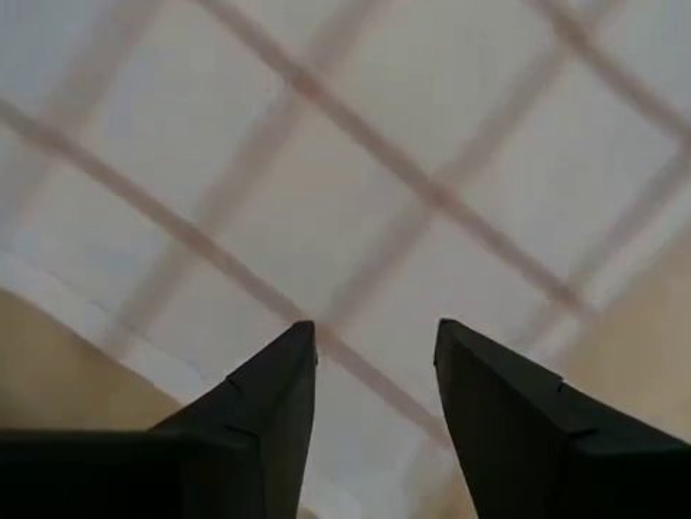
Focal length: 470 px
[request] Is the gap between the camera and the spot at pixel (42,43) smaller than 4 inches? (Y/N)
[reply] N
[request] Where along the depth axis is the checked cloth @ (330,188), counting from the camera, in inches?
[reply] The camera is 6.4 inches from the checked cloth @ (330,188).
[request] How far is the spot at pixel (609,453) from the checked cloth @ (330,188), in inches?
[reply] It comes to 5.0 inches.
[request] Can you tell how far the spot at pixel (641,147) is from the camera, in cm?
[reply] 16.8 centimeters.
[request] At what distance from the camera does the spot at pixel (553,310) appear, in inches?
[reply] Estimated at 7.0 inches.
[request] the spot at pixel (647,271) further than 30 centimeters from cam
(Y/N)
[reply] N
